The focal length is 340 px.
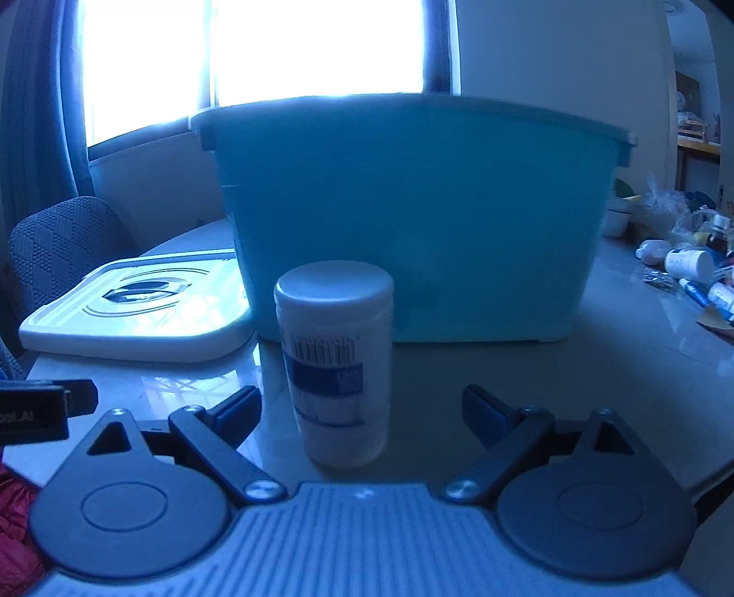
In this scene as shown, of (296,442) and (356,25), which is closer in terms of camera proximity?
(296,442)

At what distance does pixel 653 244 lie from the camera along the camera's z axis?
0.42m

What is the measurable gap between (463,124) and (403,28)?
97.2 centimetres

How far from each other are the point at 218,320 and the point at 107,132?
4.046 feet

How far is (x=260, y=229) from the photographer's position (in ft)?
0.69

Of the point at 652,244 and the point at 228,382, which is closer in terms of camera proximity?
the point at 228,382

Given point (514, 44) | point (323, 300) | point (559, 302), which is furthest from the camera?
point (514, 44)

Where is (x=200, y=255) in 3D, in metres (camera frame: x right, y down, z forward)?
(-0.218, -0.073, 0.412)

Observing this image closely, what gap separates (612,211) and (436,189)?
600 mm

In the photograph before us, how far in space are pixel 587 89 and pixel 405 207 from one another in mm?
965

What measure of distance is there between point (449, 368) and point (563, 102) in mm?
916

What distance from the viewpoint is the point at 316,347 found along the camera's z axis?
12.3 cm

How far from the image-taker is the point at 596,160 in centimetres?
16.8

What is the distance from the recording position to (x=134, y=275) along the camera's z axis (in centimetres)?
37.8

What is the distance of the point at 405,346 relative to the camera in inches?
9.96

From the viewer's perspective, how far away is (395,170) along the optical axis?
18.4 centimetres

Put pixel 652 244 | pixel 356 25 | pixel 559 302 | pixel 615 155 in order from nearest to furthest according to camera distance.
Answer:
pixel 615 155
pixel 559 302
pixel 652 244
pixel 356 25

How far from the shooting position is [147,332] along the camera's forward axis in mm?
241

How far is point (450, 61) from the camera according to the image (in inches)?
29.19

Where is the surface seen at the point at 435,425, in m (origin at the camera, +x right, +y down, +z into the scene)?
(0.039, 0.065, 0.182)

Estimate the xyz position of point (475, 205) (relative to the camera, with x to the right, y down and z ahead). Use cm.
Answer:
(6.6, -6.3, 19.2)

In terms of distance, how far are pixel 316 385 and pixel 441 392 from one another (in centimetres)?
10.3
